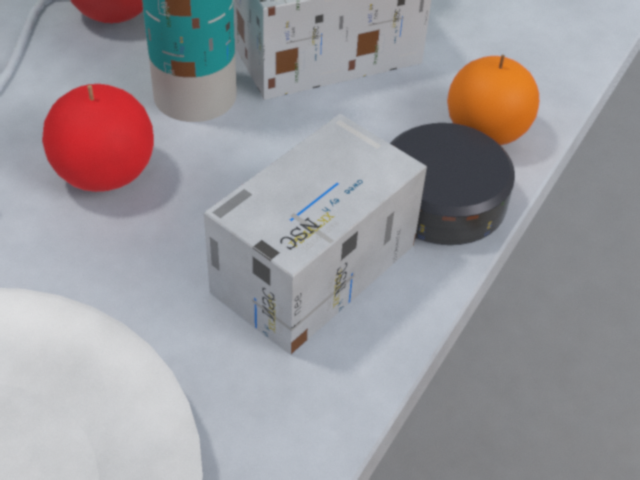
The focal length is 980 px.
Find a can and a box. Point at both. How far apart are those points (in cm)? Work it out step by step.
Can: pixel (459, 182), depth ≈ 61.1 cm
Box: pixel (313, 230), depth ≈ 53.0 cm
Difference in the image plane ≈ 9.6 cm
Depth difference = 61.1 - 53.0 = 8.1 cm
Distance = √(difference in the image plane² + depth difference²) = √(9.6² + 8.1²) = 12.6 cm
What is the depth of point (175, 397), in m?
0.52
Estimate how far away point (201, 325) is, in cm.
57.3
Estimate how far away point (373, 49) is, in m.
0.71
